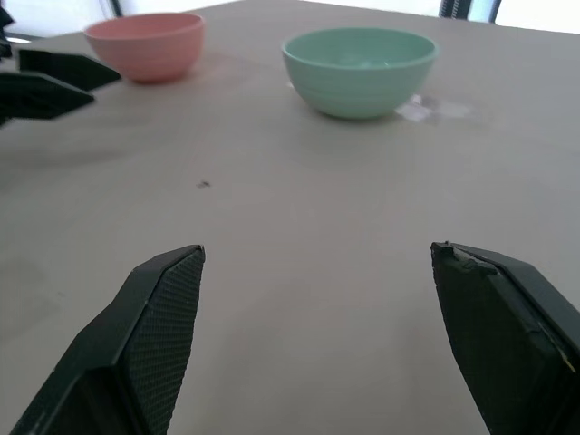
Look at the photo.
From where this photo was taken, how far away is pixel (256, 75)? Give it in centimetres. 41.5 cm.
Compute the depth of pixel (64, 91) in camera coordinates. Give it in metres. 0.241 m.
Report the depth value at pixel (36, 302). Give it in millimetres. 171 mm.
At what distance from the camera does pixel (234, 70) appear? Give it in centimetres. 42.9 cm.
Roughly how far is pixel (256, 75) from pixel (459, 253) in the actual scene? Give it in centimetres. 37.9 cm.
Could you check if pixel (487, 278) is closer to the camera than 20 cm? Yes.
